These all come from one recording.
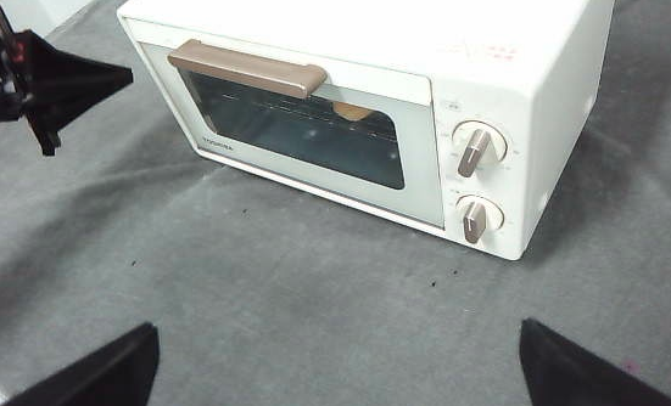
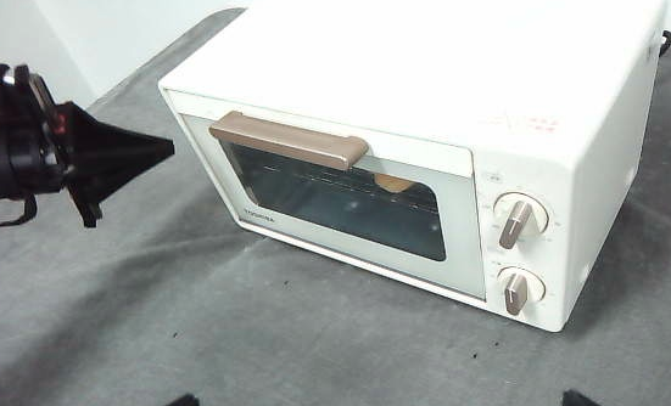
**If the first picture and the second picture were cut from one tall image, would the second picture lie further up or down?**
up

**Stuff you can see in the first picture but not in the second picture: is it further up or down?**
down

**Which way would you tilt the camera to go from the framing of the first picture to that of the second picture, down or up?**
up

